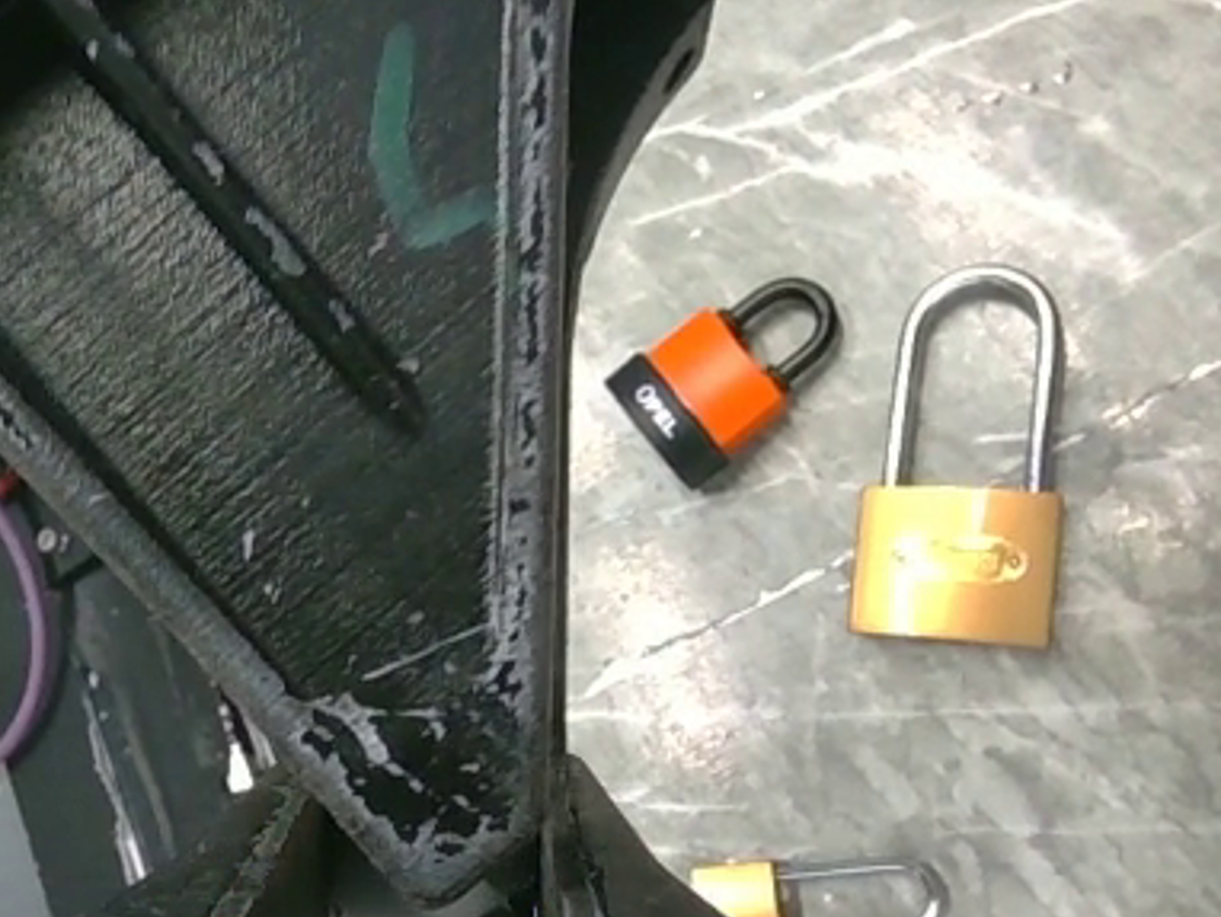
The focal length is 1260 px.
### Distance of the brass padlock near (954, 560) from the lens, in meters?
0.366 m

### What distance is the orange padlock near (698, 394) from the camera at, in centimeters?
40.2 cm

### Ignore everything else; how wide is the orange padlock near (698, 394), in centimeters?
4.1 cm

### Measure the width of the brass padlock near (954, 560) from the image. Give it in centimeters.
4.6 cm

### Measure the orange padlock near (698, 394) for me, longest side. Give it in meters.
0.072 m

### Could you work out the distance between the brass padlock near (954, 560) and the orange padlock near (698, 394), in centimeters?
9.5 cm

